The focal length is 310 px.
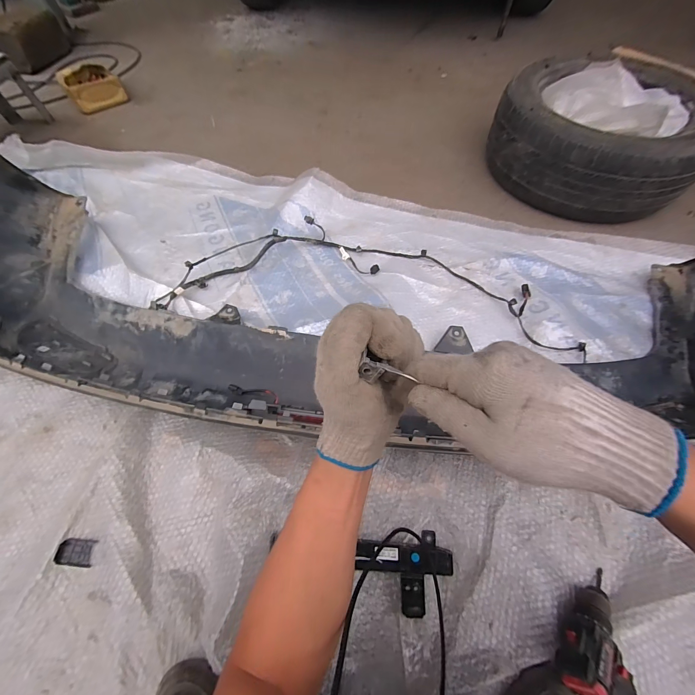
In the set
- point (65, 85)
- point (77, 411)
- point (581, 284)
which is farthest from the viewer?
point (65, 85)

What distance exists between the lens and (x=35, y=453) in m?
0.63

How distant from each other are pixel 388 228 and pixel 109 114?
52.36 inches

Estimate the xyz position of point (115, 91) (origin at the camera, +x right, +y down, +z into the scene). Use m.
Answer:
(-0.987, -1.087, 1.337)

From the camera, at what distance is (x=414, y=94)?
4.575 feet

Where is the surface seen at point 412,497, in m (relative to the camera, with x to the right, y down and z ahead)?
(0.119, 0.276, 0.578)

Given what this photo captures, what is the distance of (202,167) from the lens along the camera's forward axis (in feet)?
3.61

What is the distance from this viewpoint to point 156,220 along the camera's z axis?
0.99m

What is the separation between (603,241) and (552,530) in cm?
79.6

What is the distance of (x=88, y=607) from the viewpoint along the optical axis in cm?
51.2

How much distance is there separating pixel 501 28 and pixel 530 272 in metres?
1.63

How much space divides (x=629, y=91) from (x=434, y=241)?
680 mm

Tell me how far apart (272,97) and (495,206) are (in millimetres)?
1100

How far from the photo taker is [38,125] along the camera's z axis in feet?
4.18

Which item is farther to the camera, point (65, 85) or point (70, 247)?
point (65, 85)

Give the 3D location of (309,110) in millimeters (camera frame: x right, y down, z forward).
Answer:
(-160, -992, 1320)

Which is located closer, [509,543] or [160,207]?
[509,543]

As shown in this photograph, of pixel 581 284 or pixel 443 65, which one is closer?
pixel 581 284

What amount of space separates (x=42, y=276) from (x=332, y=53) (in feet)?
5.53

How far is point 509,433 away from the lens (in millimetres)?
169

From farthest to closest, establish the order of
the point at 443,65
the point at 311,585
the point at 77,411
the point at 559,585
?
the point at 443,65 → the point at 77,411 → the point at 559,585 → the point at 311,585

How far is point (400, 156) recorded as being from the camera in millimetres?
1158

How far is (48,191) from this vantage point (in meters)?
0.87
